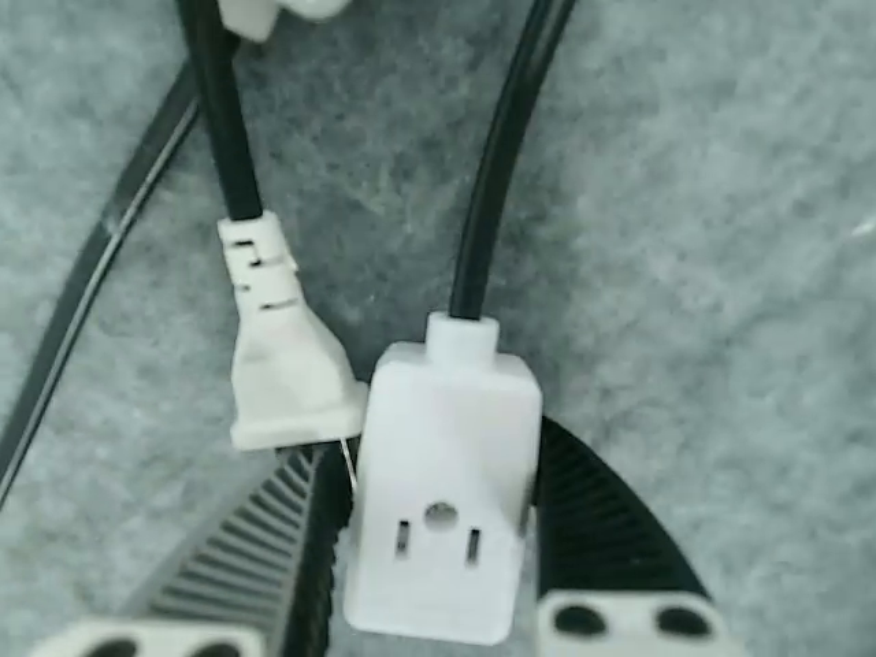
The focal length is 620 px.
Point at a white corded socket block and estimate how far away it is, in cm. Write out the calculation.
Location: (448, 452)
Endpoints: (357, 466), (531, 487)
Size in pixels = √((531 − 357)² + (487 − 466)²) = 175 px
True size ≈ 3.1 cm
Depth = focal length × true size ÷ size in pixels = 620 × 3.1 ÷ 175 = 11.0 cm
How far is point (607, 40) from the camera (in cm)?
10.6
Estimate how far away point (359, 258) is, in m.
0.129
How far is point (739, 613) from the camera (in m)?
0.171
